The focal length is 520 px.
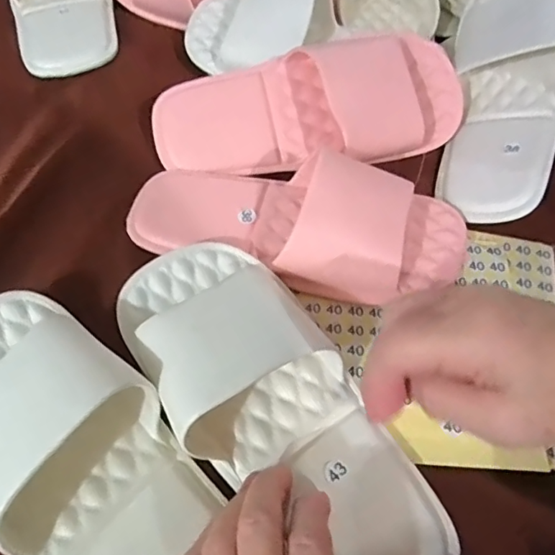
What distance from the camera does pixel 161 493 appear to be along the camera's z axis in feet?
0.903

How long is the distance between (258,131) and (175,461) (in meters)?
0.245

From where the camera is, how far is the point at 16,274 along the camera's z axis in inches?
13.83

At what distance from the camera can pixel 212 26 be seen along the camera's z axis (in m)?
0.468

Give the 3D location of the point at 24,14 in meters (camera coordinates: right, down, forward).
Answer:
(-0.247, -0.257, 0.505)

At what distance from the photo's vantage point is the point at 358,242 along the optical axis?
12.71 inches

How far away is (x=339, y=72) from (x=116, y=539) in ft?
1.043

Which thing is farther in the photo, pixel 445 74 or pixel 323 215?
pixel 445 74

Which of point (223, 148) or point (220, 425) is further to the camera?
point (223, 148)

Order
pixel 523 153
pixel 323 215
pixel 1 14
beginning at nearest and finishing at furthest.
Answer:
1. pixel 323 215
2. pixel 523 153
3. pixel 1 14

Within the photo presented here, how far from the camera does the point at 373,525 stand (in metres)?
0.267

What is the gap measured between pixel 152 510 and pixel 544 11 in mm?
448

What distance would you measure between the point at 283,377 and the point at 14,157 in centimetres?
27.8

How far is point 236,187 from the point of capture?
0.386 metres

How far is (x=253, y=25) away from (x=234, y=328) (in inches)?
11.24

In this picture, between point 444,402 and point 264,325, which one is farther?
point 264,325

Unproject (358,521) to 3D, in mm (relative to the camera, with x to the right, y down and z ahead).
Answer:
(41, 122, 268)

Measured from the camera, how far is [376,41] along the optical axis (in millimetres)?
382

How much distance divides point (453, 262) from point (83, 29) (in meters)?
0.394

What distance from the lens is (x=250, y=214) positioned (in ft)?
1.224

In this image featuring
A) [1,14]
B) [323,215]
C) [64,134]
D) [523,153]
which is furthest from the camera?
[1,14]

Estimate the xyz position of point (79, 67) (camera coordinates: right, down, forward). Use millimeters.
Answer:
(-177, -188, 465)

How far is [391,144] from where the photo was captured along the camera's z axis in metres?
0.376
